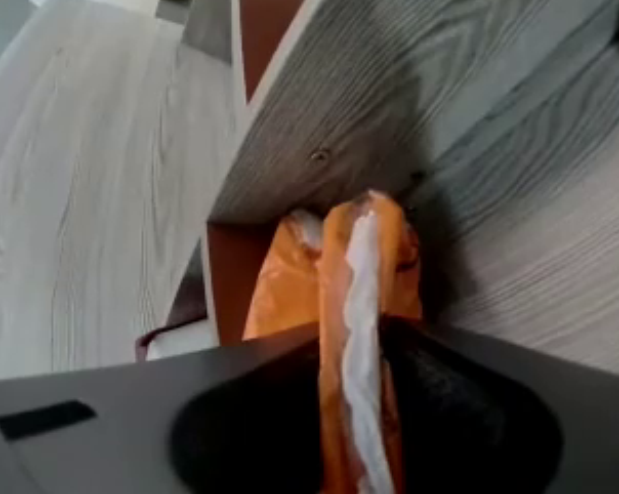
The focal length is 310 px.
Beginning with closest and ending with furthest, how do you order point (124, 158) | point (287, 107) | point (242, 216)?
1. point (287, 107)
2. point (242, 216)
3. point (124, 158)

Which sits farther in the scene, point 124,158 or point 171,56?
point 171,56

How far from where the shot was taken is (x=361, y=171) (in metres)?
0.146

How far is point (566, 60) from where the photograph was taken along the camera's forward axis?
9.4cm

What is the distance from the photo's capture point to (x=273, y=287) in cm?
13.8

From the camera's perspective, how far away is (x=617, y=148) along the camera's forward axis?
0.091 meters

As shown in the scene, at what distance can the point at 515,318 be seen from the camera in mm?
147

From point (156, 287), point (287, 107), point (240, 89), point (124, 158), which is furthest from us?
point (124, 158)

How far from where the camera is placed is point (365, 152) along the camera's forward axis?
0.438 feet

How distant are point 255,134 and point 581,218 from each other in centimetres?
15.1

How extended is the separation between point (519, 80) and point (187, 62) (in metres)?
0.684

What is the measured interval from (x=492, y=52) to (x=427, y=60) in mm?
30

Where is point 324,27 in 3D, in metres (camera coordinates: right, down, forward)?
(0.002, -0.062, 0.075)

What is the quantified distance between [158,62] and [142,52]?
0.044 metres

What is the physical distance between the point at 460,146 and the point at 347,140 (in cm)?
6.9

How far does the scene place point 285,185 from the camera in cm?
14.3

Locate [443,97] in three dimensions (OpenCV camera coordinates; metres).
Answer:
(0.054, -0.061, 0.108)

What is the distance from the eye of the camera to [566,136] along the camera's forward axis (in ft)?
0.364

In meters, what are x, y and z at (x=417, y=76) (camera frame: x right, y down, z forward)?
(0.038, -0.062, 0.096)

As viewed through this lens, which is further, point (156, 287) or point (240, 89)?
point (156, 287)

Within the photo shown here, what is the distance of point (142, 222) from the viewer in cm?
42.1

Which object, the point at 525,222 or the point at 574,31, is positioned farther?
the point at 525,222

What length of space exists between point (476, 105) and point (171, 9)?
1905mm
